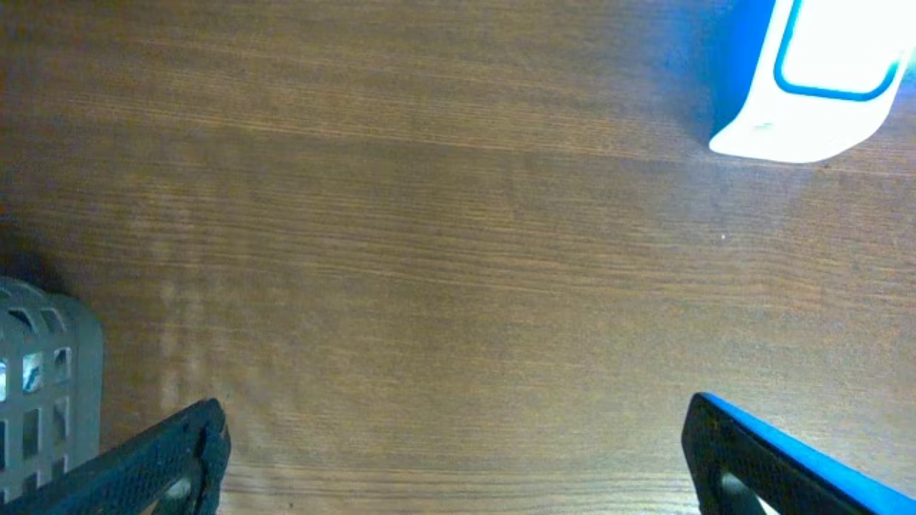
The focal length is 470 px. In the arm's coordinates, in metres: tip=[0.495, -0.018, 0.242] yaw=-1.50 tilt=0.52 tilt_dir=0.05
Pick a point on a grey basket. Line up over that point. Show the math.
Grey basket: at (49, 326)
Spot straight below the gripper: (454, 326)
Offset right in the picture ≈ -0.254 m
Offset up in the picture ≈ 0.002 m
Picture right, in the arm's axes = (cos(yaw), sin(yaw)) = (cos(-1.50), sin(-1.50)) = (0.071, -0.997)
Picture up, in the arm's axes = (-sin(yaw), cos(yaw)) = (0.997, 0.071)
Move = offset right × picture right + offset up × picture up = -0.254 × (0.071, -0.997) + 0.002 × (0.997, 0.071) = (-0.016, 0.253) m
Target = tip + move = (0.495, -0.018) + (-0.016, 0.253) = (0.479, 0.235) m
Distance to move = √((-0.016)² + 0.253²) = 0.254 m
Lined up before the move (within 0.02 m)? 0.254 ≥ 0.02, so no
